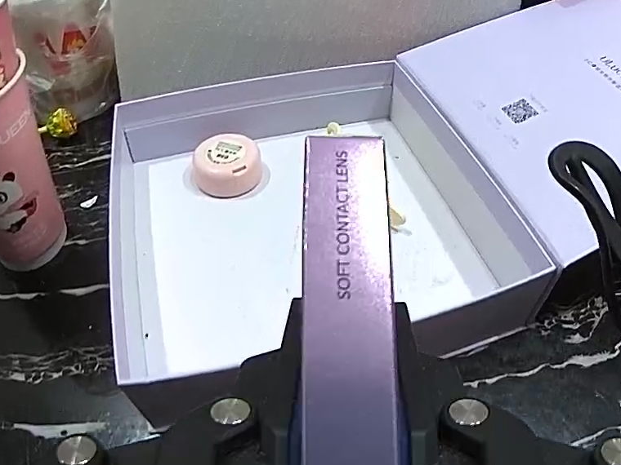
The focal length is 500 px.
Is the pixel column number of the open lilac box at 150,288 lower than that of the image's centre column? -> yes
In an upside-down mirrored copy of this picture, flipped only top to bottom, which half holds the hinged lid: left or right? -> right
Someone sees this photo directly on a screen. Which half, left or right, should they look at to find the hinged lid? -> right
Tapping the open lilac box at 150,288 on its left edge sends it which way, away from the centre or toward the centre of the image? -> toward the centre
